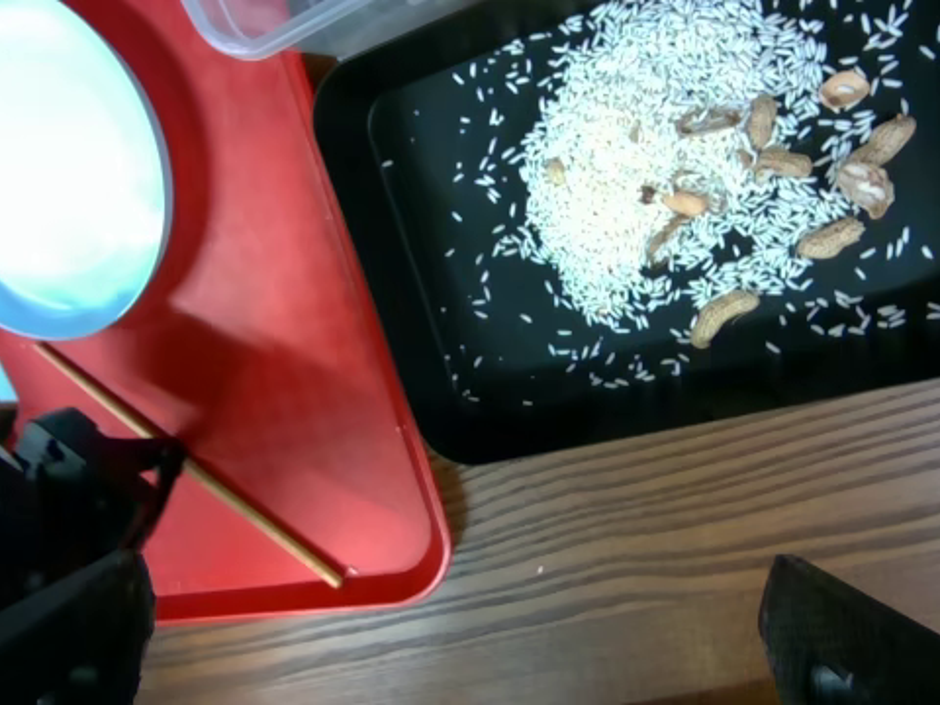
**For the hand to aim right at the plate at (x=20, y=147), up or down according to its camera?
(A) down
(B) up**
B

**so is the plate at (x=20, y=147) left of the tool tip or what
(A) Yes
(B) No**
A

**How do I reposition the tool tip sideways and up or down so it's aimed at the black tray at (x=390, y=106)?
(A) right by 3.2 cm, then up by 5.2 cm
(B) right by 3.2 cm, then down by 5.2 cm
(C) left by 3.2 cm, then up by 5.2 cm
(D) left by 3.2 cm, then down by 5.2 cm**
C

**What's the sideways correction so the jaws line up with the chopstick at (x=116, y=408)?
(A) right by 21.2 cm
(B) left by 21.2 cm**
B

**Compute the distance along the gripper's forward axis from the finger tips to the black tray at (x=390, y=106).
(A) 14.0 cm
(B) 8.1 cm
(C) 24.4 cm**
C

**After a 10 cm push forward along its pointing axis, is the end effector still shy of the chopstick at (x=116, y=408)?
(A) Yes
(B) No**
A

**Checking: how far is the plate at (x=20, y=147) from my camera right now?
(A) 10.1 cm
(B) 34.6 cm
(C) 18.7 cm
(D) 64.2 cm**
B

